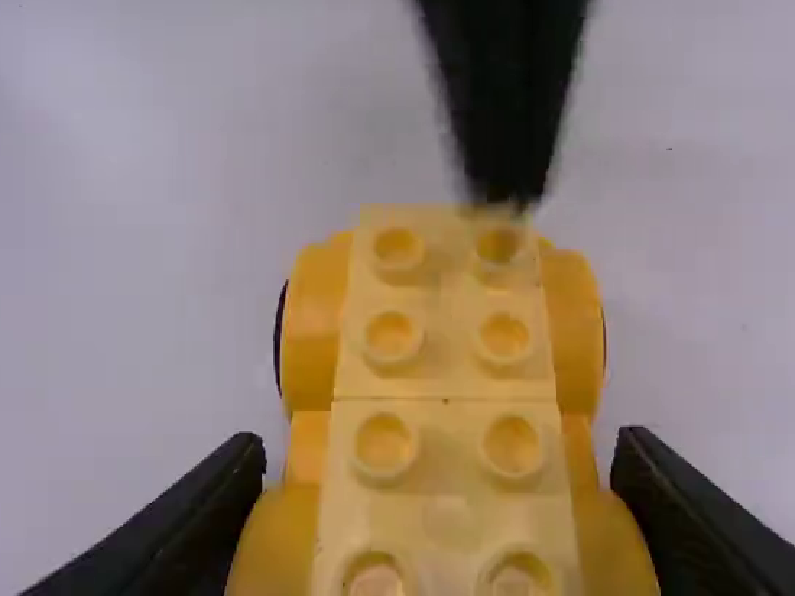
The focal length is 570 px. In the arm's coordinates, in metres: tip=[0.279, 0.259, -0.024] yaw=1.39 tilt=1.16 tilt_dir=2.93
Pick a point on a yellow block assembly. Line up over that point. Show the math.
Yellow block assembly: at (447, 401)
Spot straight below the gripper: (446, 463)
Error right in the picture: about -0.002 m
Error up in the picture: about 0.000 m
Picture right, in the arm's axes = (cos(yaw), sin(yaw)) = (cos(1.39), sin(1.39)) = (0.180, 0.984)
Picture up, in the arm's axes = (-sin(yaw), cos(yaw)) = (-0.984, 0.180)
Move = error right * picture right + error up * picture up = -0.002 * (0.180, 0.984) + 0.000 * (-0.984, 0.180) = (0.000, -0.002) m
Goal = tip + move = (0.279, 0.259) + (0.000, -0.002) = (0.279, 0.257) m
Length of the move = sqrt(0.000^2 + (-0.002)^2) = 0.002 m
Lined up to begin with (within 0.02 m)? 0.002 < 0.02, so yes
